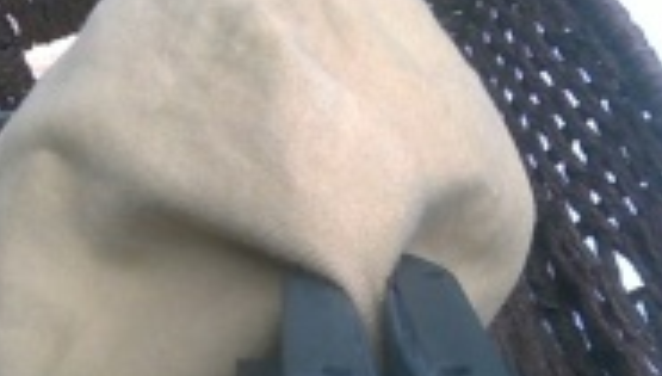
Q: What's the range from the camera to the tan cloth at (205, 252)?
A: 10.4 centimetres
B: 21.5 centimetres
C: 15.0 centimetres
A: A: 10.4 centimetres
Q: From the camera, how far is the point at (574, 84)?
A: 25.5 centimetres
B: 16.7 centimetres
A: A: 25.5 centimetres
Q: For the log: distance between the tan cloth at (205, 252) and the point at (549, 137)?
A: 38.7 centimetres
B: 9.9 centimetres
C: 19.6 centimetres
A: C: 19.6 centimetres
Q: Distance, the point at (574, 102) to the point at (288, 270)?
A: 37.2 centimetres
B: 75.9 centimetres
C: 154.8 centimetres
D: 18.3 centimetres
A: D: 18.3 centimetres
Q: Estimate how far the point at (617, 223) lies from the point at (1, 34) in the physical scene.
A: 9.3 centimetres
B: 4.3 centimetres
C: 20.1 centimetres
D: 43.4 centimetres
A: C: 20.1 centimetres
Q: Distance between the point at (563, 130) and the point at (574, 84) please
A: 3.7 centimetres
B: 8.0 centimetres
C: 17.3 centimetres
D: 1.7 centimetres
A: D: 1.7 centimetres
